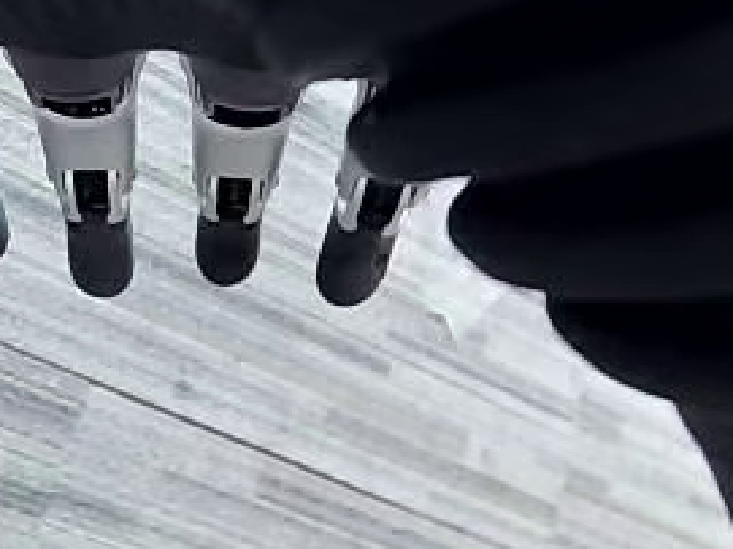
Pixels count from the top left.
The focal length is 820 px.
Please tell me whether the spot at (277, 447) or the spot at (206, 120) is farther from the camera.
The spot at (277, 447)
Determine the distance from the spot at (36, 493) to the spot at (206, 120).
50.4 cm
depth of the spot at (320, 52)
6.4 cm
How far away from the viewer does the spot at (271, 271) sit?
71.3 cm
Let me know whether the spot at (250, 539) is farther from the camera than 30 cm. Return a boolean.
True
